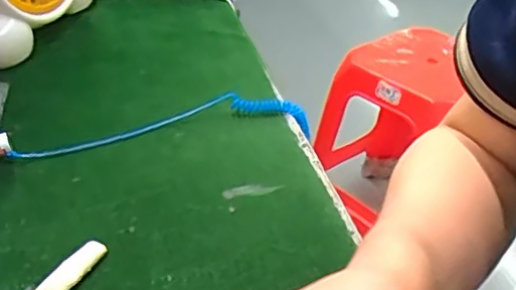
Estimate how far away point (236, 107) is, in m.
0.462
